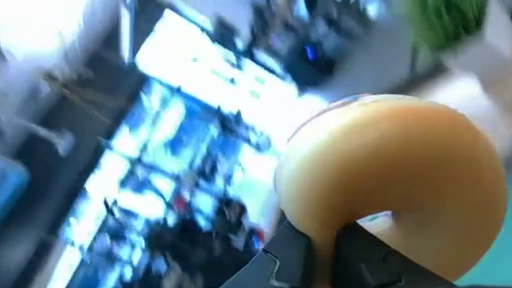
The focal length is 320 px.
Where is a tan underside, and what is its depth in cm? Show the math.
Position in the image: (392, 184)
Endpoints: (291, 220), (501, 162)
Span in pixels = sqrt((501 - 291)**2 + (220 - 162)**2) = 218 px
Real span ~ 6.5 cm
Distance from the camera = focal length * real span / span in pixels = 320 * 6.5 / 218 = 9.5 cm
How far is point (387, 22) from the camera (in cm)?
326.5
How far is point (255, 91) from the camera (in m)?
3.888
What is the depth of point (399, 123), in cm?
8.6
